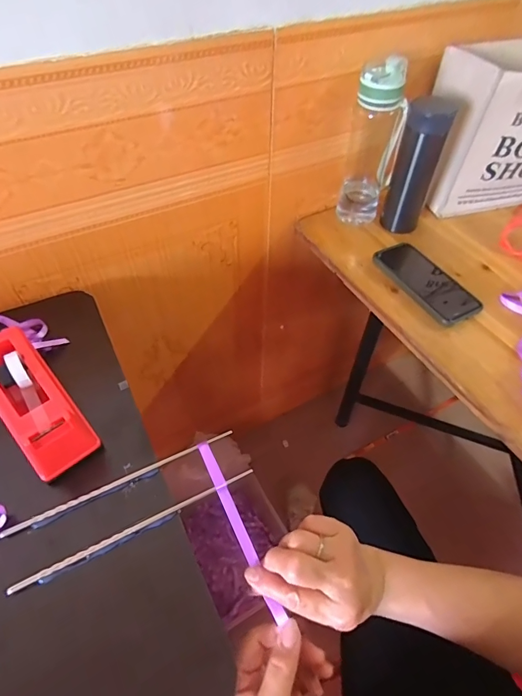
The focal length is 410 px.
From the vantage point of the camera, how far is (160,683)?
31.2cm

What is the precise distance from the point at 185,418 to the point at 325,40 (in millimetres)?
819

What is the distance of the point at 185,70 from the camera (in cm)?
47.3

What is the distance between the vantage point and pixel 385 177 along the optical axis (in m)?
0.669

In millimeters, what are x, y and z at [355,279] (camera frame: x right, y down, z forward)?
(148, -107, 632)

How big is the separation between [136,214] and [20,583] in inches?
17.73

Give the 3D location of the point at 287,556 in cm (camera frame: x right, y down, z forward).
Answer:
(2.1, 16.7, 32.6)

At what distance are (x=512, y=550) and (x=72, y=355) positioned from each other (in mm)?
1499

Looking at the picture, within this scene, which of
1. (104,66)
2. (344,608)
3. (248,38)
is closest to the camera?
(344,608)

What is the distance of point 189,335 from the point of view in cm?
79.0

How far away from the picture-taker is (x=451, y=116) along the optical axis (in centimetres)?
55.3

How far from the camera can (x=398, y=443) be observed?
149.4cm

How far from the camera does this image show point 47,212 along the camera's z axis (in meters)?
0.506

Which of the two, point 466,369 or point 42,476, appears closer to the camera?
point 42,476

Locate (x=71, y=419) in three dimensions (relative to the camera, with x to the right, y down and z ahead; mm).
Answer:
(-176, 66, 378)

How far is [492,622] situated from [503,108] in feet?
2.126

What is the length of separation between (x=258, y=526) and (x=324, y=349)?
517mm

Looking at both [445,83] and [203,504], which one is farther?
[203,504]

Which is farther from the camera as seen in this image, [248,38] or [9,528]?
[248,38]

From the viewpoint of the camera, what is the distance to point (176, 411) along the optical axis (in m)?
1.013

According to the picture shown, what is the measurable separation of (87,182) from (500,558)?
1.623 m

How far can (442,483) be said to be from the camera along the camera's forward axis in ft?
4.745

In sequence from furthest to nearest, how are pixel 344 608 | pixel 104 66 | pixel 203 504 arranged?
pixel 203 504 > pixel 104 66 > pixel 344 608
